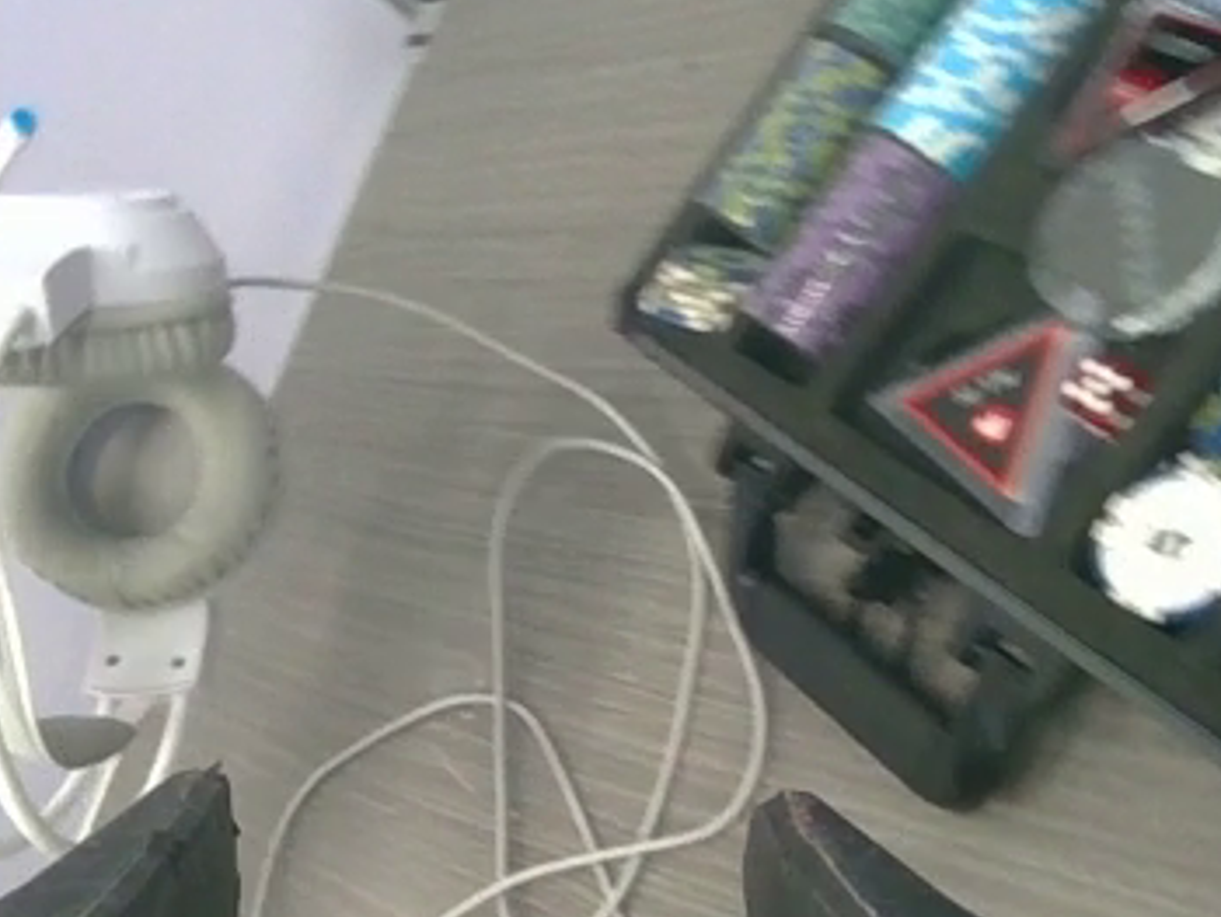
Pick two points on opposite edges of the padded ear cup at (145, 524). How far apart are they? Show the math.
Physical size ≈ 6.4 cm
Endpoints: (129, 380), (155, 609)
Apparent size = sqrt((155 - 129)^2 + (609 - 380)^2) = 230 px
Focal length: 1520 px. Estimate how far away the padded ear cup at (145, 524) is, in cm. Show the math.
Depth = focal length * physical size / apparent size = 1520 * 6.4 / 230 = 42.3 cm
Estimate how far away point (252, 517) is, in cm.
43.5
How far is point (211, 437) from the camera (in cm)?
42.3
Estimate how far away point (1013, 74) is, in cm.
45.9
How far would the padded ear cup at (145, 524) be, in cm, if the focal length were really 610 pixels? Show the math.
Depth = focal length * physical size / apparent size = 610 * 6.4 / 230 = 17.0 cm
